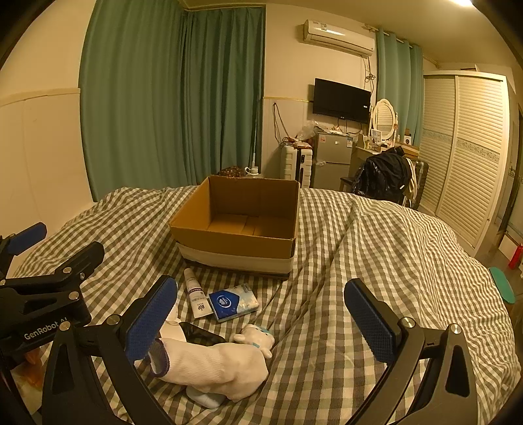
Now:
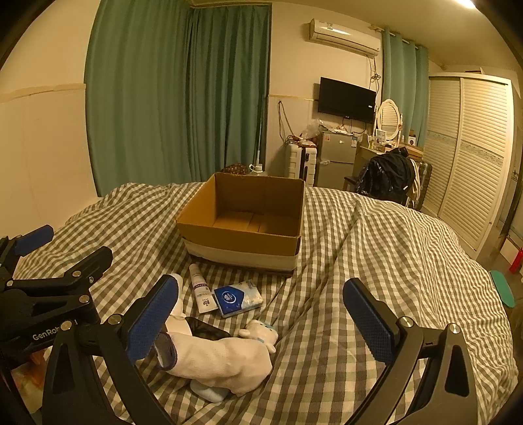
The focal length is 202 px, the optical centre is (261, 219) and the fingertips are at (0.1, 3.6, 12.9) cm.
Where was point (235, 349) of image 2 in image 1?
[229, 354]
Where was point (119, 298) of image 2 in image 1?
[113, 304]
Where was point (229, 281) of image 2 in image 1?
[225, 285]
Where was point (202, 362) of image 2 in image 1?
[195, 369]
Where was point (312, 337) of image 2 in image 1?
[309, 342]
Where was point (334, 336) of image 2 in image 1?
[331, 340]
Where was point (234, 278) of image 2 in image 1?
[230, 282]
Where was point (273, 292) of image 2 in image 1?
[269, 296]
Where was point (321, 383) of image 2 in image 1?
[318, 390]
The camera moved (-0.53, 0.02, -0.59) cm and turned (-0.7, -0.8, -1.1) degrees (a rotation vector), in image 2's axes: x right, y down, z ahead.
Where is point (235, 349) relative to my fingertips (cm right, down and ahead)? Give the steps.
Same point in image 1: (229, 354)
Lens distortion: too large to triangulate
Depth ≈ 17.6 cm
Right of the camera ≈ -2.7 cm
Down from the camera ≈ 13.3 cm
Offset = (right, down, depth) − fingertips = (-2.7, 13.3, 17.6) − (0.1, 3.6, 12.9) = (-2.8, 9.7, 4.7) cm
Between the fingers? no
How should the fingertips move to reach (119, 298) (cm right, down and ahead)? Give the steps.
Same point in image 1: (113, 304)
Lens distortion: too large to triangulate
Depth ≈ 23.3 cm
Right of the camera ≈ -21.7 cm
Down from the camera ≈ 12.1 cm
Offset = (right, down, depth) − fingertips = (-21.7, 12.1, 23.3) − (0.1, 3.6, 12.9) = (-21.8, 8.5, 10.4) cm
Between the fingers? no
